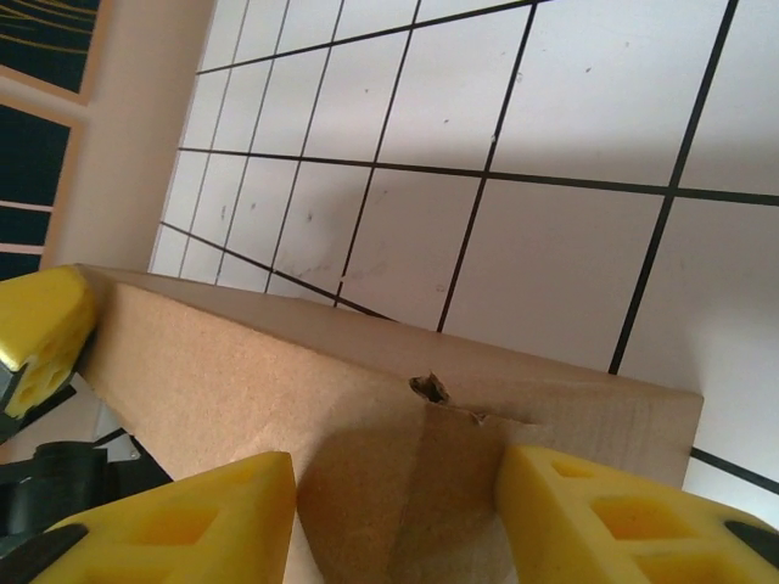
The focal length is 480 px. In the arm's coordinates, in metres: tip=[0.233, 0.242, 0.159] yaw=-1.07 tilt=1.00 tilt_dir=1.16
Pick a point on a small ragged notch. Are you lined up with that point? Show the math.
Small ragged notch: pixel (429, 389)
Going straight down, the gripper lands at: (399, 474)
Error right in the picture ≈ 0.015 m
Error up in the picture ≈ 0.015 m
Picture right, in the arm's axes = (cos(yaw), sin(yaw)) = (cos(-1.07), sin(-1.07)) = (0.480, -0.877)
Picture up, in the arm's axes = (-sin(yaw), cos(yaw)) = (0.877, 0.480)
Move = error right * picture right + error up * picture up = 0.015 * (0.480, -0.877) + 0.015 * (0.877, 0.480) = (0.020, -0.006) m
Goal = tip + move = (0.233, 0.242) + (0.020, -0.006) = (0.253, 0.236) m
Distance to move = sqrt(0.020^2 + (-0.006)^2) = 0.021 m
Lined up (within 0.02 m)? 0.021 >= 0.02, so no
